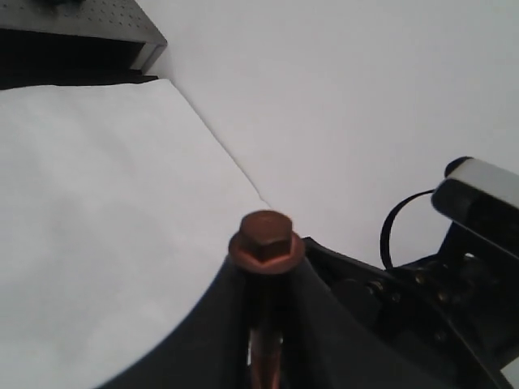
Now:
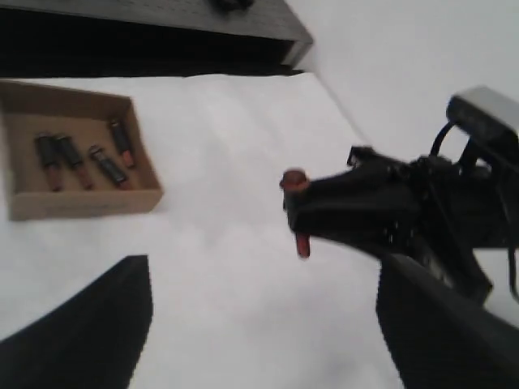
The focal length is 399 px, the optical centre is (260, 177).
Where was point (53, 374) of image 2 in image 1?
on the gripper
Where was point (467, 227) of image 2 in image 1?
moved
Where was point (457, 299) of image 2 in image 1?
on the gripper
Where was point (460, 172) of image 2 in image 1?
moved
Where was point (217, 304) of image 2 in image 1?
hidden
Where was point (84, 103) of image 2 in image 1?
out of view
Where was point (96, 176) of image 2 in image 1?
out of view
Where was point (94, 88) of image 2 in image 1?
out of view
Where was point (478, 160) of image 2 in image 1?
moved
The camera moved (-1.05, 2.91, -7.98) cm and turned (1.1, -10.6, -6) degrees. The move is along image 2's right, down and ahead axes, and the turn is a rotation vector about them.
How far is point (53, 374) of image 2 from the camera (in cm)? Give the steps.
In image 1: it moves with the camera, so can't triangulate
Depth by eye ~ 6.7 cm
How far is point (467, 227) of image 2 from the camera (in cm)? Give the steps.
In image 1: it moved, so can't triangulate
Depth by eye ~ 22.9 cm
